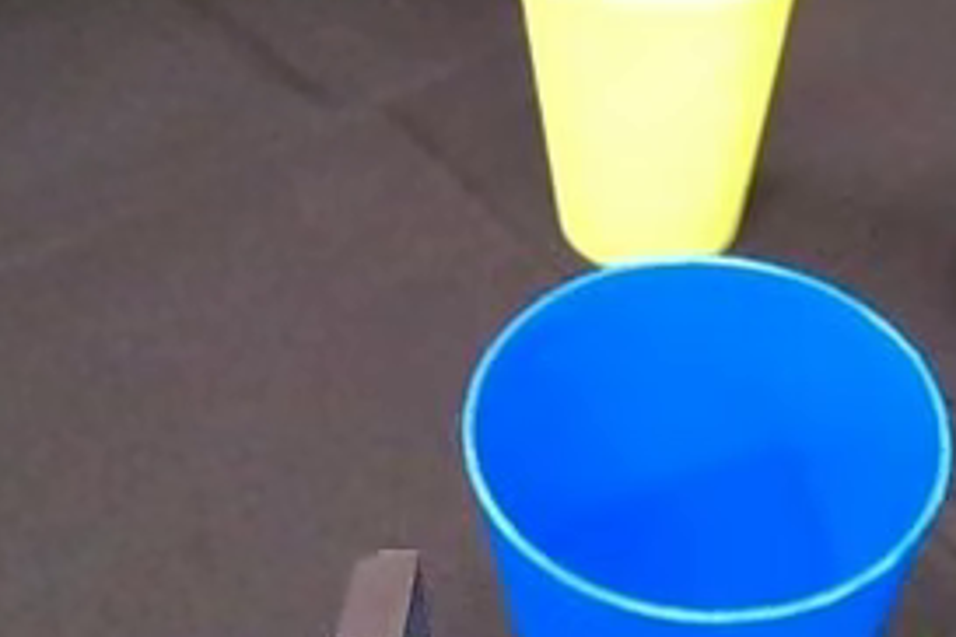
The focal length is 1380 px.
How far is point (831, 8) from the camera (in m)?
0.425
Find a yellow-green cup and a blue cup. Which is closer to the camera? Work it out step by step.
Yellow-green cup: pixel (646, 155), depth ~ 29.9 cm
Blue cup: pixel (709, 446), depth ~ 22.7 cm
Comparison: 22.7 < 29.9
Closer to the camera: blue cup
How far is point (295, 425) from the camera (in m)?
0.288
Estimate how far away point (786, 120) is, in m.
0.378
